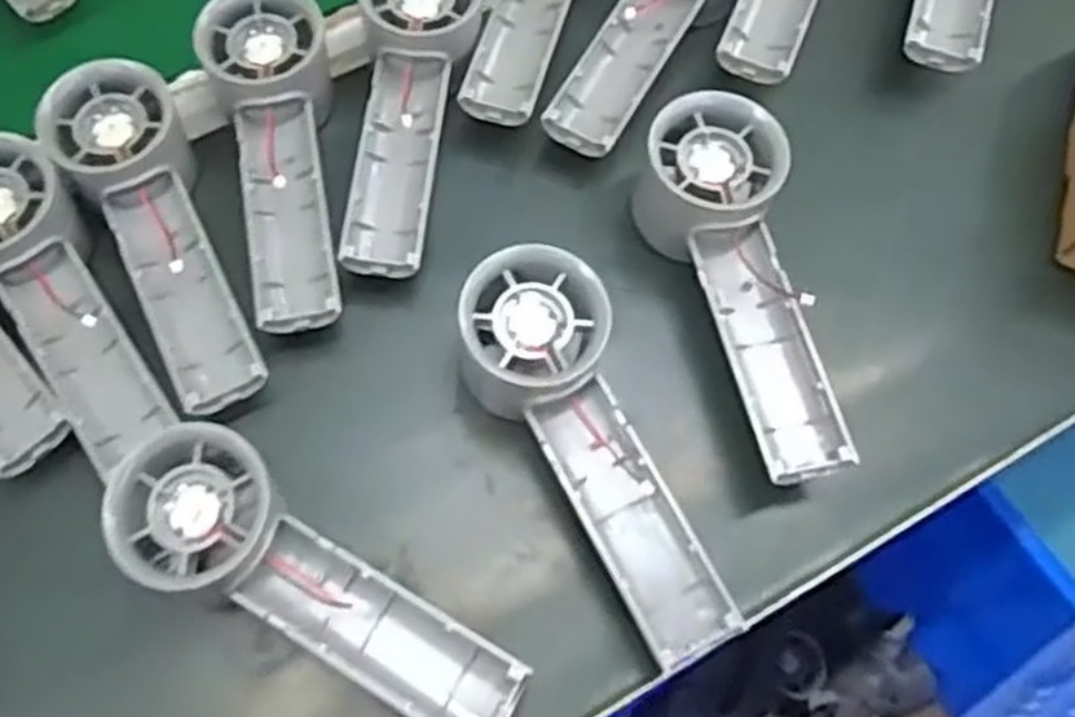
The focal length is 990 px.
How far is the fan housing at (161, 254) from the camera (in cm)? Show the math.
Opposite edges: (77, 67), (253, 395)
Physical span: about 15.7 cm
Span in pixels = sqrt((253 - 77)^2 + (395 - 67)^2) = 372 px
Depth = focal length * physical span / span in pixels = 990 * 15.7 / 372 = 41.8 cm
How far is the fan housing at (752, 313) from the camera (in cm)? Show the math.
Opposite edges: (695, 91), (784, 486)
Physical span: about 16.4 cm
Span in pixels = sqrt((784 - 695)^2 + (486 - 91)^2) = 405 px
Depth = focal length * physical span / span in pixels = 990 * 16.4 / 405 = 40.1 cm
